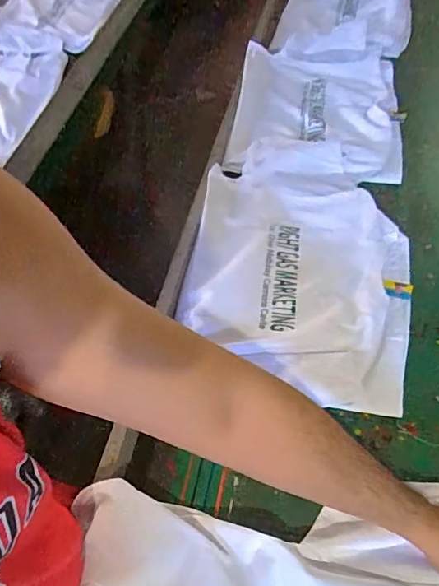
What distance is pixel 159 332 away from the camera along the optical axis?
0.348 meters

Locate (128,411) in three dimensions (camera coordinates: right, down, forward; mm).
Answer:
(-65, 88, 343)

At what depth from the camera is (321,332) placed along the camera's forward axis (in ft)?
2.486

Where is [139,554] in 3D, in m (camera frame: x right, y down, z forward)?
(-0.089, 0.290, 0.497)

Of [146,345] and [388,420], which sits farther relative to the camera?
[388,420]

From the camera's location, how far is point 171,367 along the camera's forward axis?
1.149 ft

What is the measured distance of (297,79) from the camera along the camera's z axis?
1347mm

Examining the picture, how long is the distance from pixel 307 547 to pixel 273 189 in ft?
2.255

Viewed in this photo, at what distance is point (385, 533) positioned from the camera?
53.5cm

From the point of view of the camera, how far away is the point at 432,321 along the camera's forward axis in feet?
2.686

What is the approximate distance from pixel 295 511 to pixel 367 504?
0.485ft

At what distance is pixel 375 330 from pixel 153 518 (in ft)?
1.432

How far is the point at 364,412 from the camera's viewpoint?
2.185 feet

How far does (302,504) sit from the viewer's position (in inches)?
22.46

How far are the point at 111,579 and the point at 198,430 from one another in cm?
24.5

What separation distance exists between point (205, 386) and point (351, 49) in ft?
4.042

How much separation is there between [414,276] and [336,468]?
0.551 meters

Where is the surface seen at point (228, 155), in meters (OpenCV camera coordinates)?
(0.014, -0.254, 1.102)

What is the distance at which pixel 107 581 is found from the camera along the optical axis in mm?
472
